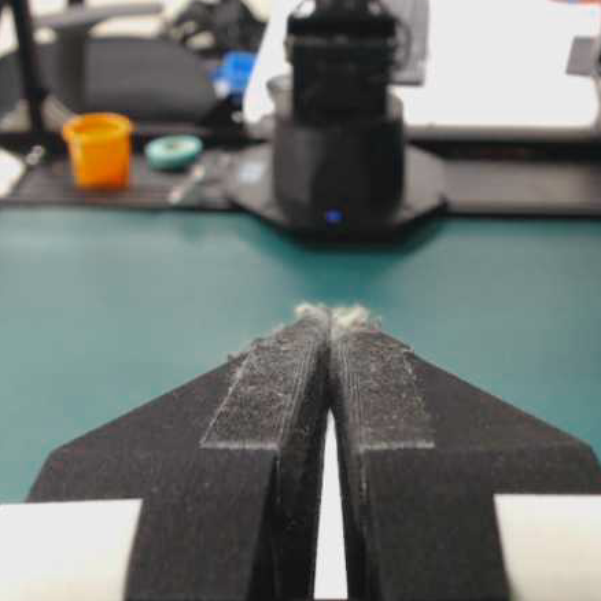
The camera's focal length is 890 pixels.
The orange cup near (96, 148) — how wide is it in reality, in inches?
Approximately 2.4 in.
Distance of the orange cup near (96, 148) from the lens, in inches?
Approximately 33.6 in.
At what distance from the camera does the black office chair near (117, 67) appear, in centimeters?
Approximately 193.2 cm.
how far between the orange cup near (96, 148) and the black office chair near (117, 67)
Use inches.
Approximately 45.9 in.
